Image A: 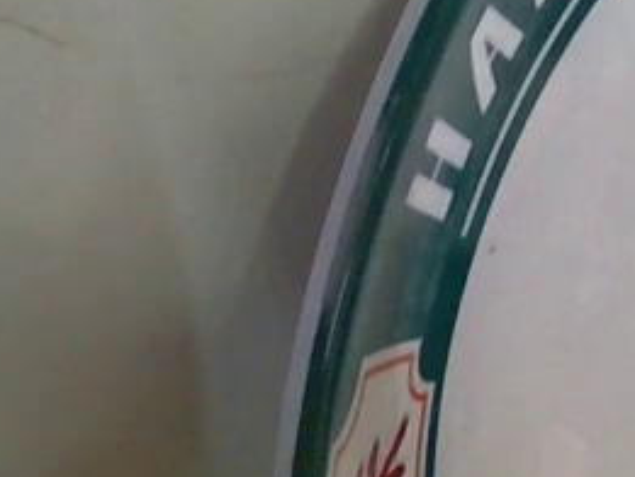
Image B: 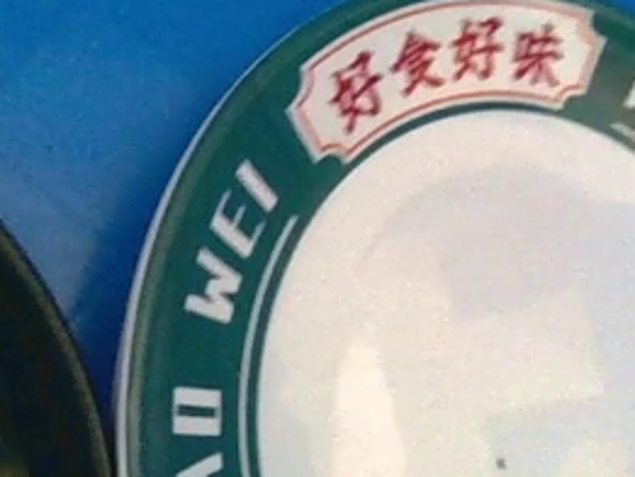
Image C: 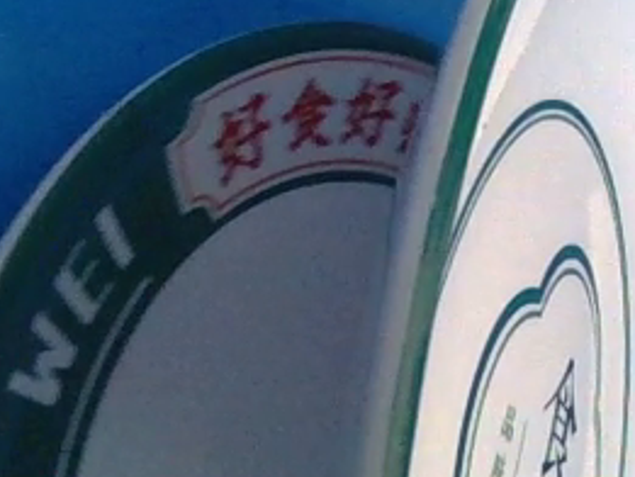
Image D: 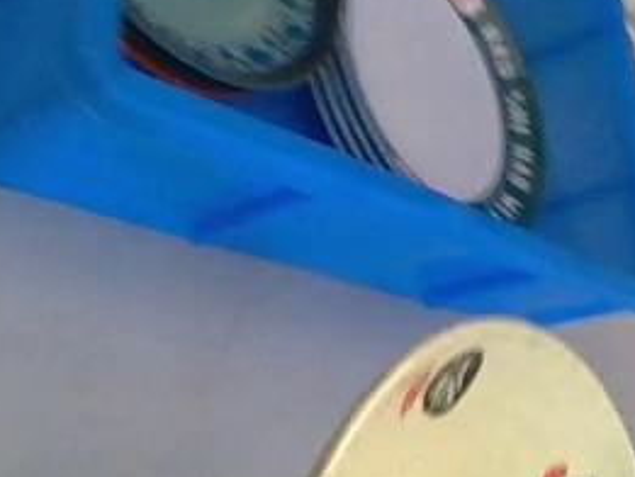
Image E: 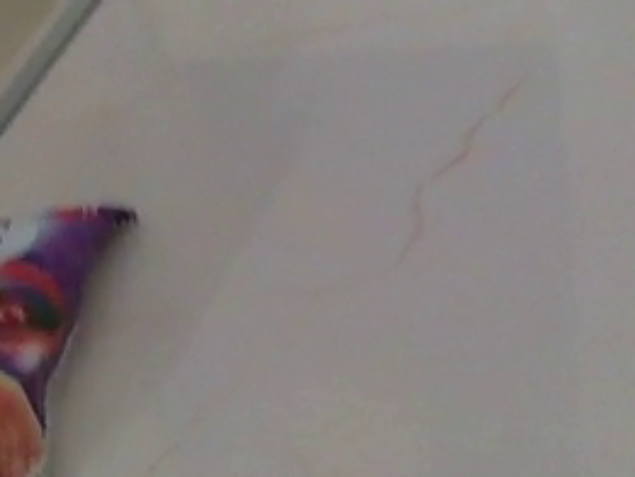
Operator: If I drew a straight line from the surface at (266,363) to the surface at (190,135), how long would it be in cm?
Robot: Around 12.5 cm.
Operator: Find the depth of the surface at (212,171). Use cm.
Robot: It's 34.4 cm away.
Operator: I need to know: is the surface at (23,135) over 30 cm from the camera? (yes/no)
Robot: yes
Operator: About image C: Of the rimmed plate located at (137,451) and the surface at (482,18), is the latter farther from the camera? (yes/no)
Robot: no
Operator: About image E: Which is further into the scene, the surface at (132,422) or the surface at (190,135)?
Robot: The surface at (190,135) sits farther back.
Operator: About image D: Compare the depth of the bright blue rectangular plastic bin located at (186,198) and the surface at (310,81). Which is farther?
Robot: It's the surface at (310,81).
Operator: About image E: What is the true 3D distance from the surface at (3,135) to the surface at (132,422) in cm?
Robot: That's roughly 18.0 cm.
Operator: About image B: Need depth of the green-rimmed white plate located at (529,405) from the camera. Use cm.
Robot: Depth: 19.8 cm.
